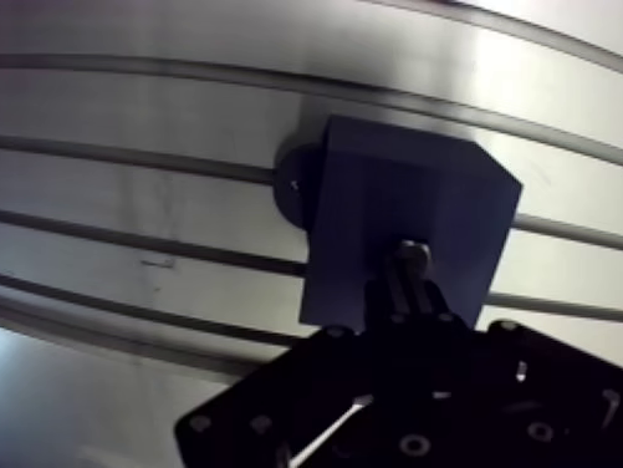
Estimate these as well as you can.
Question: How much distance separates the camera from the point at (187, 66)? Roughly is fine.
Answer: 9 inches

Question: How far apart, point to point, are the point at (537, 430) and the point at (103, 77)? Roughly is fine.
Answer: 10 inches

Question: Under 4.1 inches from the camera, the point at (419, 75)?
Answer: no

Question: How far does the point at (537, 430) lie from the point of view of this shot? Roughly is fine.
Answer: 3 inches

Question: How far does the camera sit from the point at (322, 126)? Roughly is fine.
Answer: 9 inches

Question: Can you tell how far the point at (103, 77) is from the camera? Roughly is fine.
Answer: 9 inches

